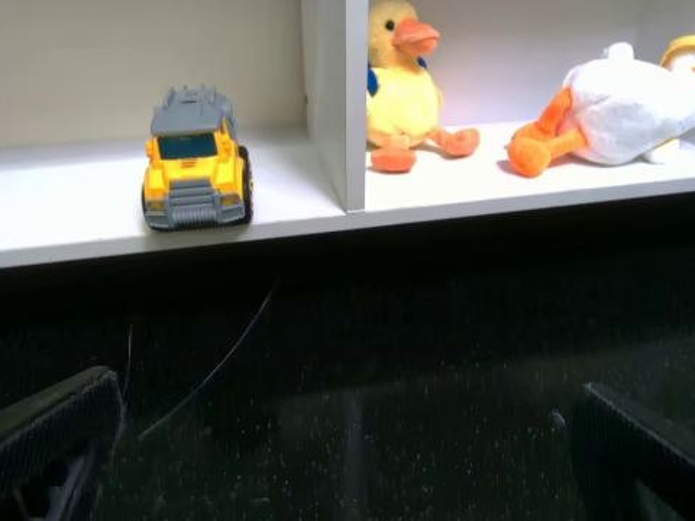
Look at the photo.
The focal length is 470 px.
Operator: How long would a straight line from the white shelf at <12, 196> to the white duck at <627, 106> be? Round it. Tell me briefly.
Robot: Estimated: 17 inches.
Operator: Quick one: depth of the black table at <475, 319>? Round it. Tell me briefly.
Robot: Looks like 14 inches.
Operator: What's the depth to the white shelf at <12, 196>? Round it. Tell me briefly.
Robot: Maybe 13 inches.
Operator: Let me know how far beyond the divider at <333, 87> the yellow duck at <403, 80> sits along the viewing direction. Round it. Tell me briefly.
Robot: The yellow duck at <403, 80> is farther by 2 inches.
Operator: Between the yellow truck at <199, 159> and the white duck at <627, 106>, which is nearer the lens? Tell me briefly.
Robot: The yellow truck, I think.
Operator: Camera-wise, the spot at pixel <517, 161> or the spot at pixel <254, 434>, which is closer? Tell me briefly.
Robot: the spot at pixel <254, 434>
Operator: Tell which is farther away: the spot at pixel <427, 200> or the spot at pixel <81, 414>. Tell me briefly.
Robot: The spot at pixel <427, 200> is further away.
